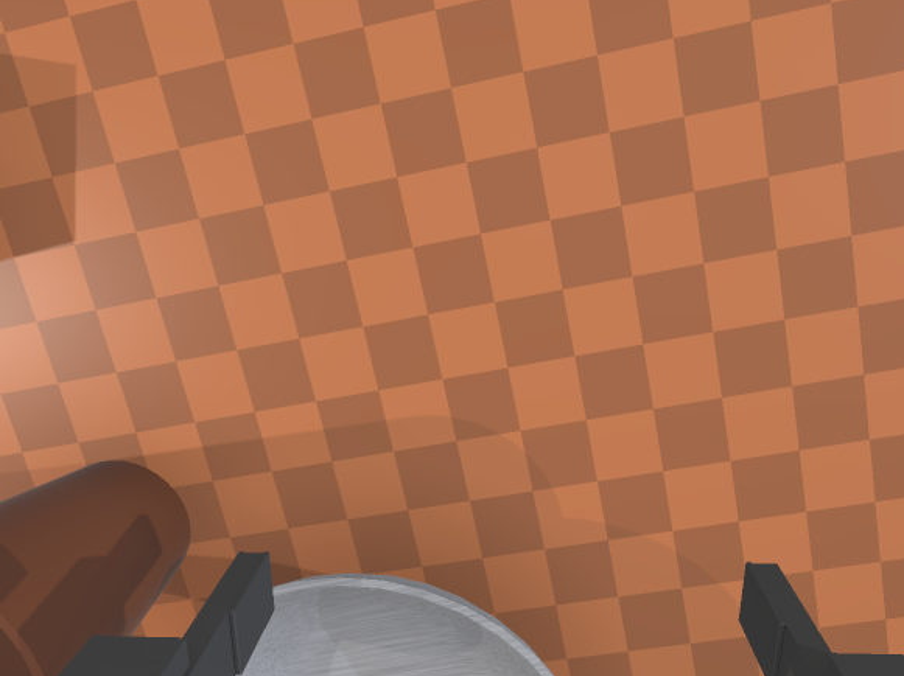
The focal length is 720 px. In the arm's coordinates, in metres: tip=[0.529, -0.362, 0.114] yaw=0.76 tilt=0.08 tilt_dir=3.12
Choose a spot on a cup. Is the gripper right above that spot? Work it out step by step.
Cup: pixel (80, 569)
Spot straight below the gripper: (527, 409)
Gap right in the image ≈ -0.131 m
Gap up in the image ≈ -0.033 m
Image right, in the arm's axes = (cos(yaw), sin(yaw)) = (cos(0.76), sin(0.76)) = (0.725, 0.689)
Image up, in the arm's axes = (-sin(yaw), cos(yaw)) = (-0.689, 0.725)
Move = gap right · image right + gap up · image up = -0.131 · (0.725, 0.689) + (-0.033) · (-0.689, 0.725) = (-0.072, -0.114) m
Target = tip + move = (0.529, -0.362) + (-0.072, -0.114) = (0.457, -0.476) m
Distance to move = √((-0.072)² + (-0.114)²) = 0.135 m
Lined up (within 0.02 m)? 0.135 ≥ 0.02, so no
